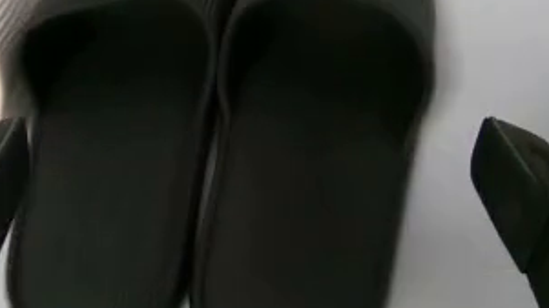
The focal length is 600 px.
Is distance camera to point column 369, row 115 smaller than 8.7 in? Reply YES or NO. NO
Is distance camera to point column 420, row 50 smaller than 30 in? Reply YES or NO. YES
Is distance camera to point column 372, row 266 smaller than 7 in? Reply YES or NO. NO
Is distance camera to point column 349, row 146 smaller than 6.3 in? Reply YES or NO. NO
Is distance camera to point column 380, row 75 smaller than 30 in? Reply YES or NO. YES
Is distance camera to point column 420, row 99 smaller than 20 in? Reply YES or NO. YES
